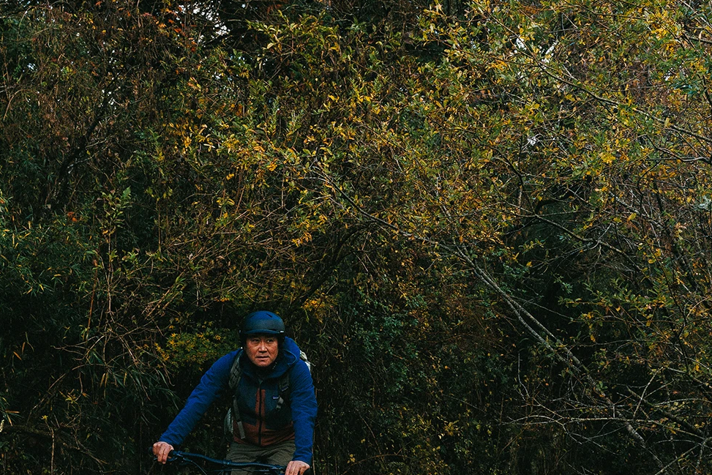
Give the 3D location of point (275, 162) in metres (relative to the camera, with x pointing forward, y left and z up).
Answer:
(7.20, 0.54, 0.49)

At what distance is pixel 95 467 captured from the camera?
27.5ft

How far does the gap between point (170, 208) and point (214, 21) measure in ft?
8.90

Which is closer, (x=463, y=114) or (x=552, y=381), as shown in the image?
(x=463, y=114)

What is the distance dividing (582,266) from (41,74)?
16.9 ft

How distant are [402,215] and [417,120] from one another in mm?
1093

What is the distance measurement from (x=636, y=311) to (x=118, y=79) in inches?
186

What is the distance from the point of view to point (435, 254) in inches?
292

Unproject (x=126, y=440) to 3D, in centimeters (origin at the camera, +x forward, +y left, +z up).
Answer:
(866, 186, -166)

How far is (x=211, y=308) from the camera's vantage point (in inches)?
356

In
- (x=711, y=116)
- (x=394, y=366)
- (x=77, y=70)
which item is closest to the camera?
(x=711, y=116)

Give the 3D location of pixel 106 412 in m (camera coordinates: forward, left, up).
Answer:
(8.47, 1.98, -1.39)

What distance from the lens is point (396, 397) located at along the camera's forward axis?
421 inches

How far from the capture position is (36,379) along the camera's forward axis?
8.28 meters

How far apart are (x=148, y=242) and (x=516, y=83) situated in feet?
11.6

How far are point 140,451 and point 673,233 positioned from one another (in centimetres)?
493

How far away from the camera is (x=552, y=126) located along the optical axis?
650 cm

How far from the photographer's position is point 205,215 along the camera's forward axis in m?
8.41

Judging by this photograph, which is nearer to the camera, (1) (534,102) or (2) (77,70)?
(1) (534,102)

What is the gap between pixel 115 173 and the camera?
27.7 ft

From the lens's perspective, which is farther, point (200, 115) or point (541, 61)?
point (200, 115)

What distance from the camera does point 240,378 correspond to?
20.0 ft

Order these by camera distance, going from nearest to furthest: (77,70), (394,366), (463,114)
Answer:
(463,114)
(77,70)
(394,366)
